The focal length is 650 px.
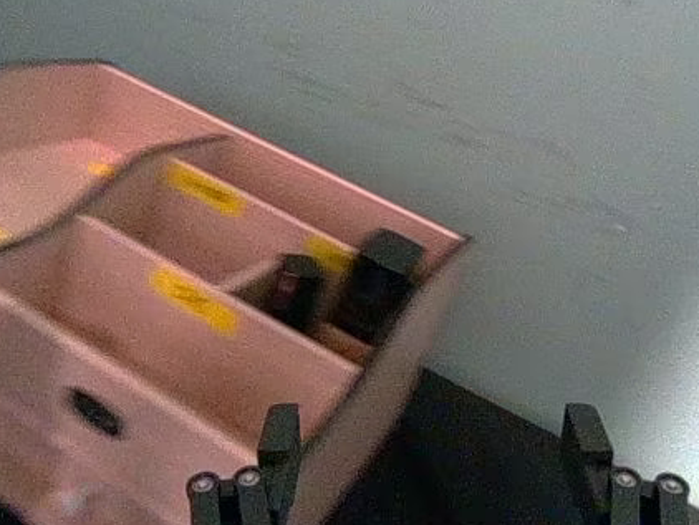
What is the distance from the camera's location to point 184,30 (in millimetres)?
496

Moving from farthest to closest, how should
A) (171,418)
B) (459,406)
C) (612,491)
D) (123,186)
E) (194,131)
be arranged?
1. (459,406)
2. (194,131)
3. (123,186)
4. (171,418)
5. (612,491)

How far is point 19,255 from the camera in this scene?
0.305 m

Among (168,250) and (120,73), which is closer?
(168,250)

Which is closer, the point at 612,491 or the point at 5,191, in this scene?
the point at 612,491

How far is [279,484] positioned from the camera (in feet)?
0.478

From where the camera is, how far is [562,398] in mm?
472

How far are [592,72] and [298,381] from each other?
26.1 cm

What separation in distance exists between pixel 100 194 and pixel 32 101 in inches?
4.75

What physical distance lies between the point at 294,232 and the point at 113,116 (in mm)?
185

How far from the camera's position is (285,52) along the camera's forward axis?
1.534 feet

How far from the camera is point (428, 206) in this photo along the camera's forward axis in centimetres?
46.4

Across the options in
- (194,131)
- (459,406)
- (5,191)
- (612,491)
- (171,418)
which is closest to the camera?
(612,491)

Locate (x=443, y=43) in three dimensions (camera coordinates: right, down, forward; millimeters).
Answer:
(62, -145, 420)

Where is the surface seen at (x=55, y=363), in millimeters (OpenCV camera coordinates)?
(-117, 40, 273)

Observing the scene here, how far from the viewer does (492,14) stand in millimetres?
400

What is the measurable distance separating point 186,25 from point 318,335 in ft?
0.974

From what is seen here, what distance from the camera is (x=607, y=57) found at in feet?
1.254

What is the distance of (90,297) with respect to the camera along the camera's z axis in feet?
1.109

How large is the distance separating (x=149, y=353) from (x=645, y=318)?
31.2 centimetres

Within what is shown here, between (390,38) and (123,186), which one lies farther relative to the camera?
(390,38)

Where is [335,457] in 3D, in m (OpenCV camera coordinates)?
(-0.005, 0.085, 0.291)

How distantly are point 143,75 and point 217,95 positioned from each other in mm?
70
